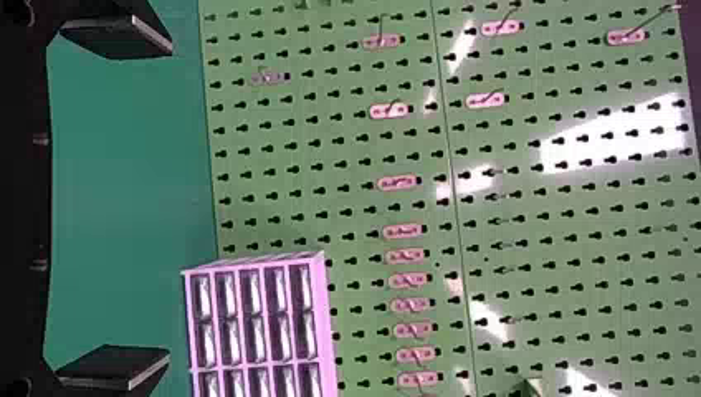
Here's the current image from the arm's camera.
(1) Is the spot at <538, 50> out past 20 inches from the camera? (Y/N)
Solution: Y.
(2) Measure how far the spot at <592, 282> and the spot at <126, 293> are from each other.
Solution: 32.2 inches.
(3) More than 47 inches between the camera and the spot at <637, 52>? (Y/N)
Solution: N.
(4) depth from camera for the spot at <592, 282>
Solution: 27.9 inches.
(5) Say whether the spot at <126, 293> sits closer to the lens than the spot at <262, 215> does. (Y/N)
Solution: Y.
